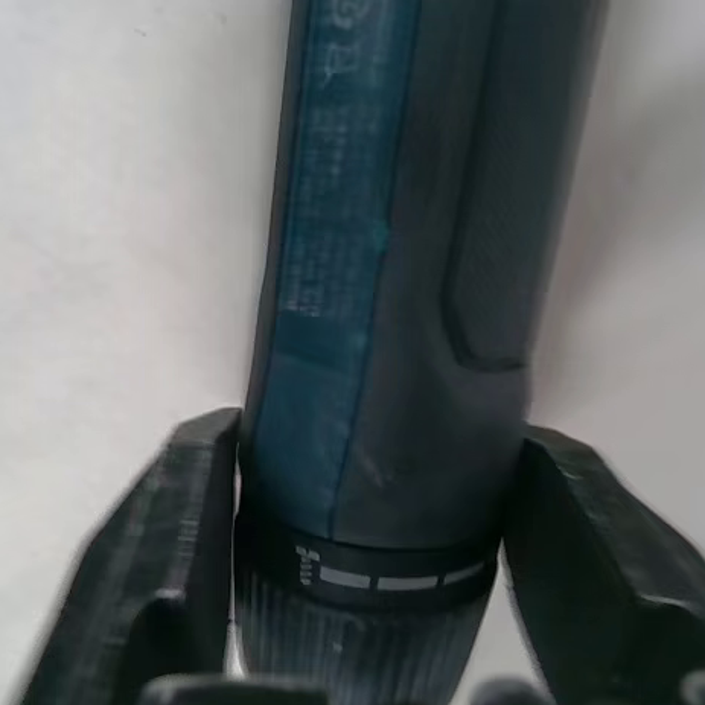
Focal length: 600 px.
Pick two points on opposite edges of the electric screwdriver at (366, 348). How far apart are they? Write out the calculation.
Real size: about 3.4 cm
Edges: (257, 335), (527, 368)
Size in the image = sqrt((527 - 257)^2 + (368 - 335)^2) = 272 px
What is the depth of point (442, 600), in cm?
7.6
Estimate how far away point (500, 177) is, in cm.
6.4
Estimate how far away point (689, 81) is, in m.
0.082
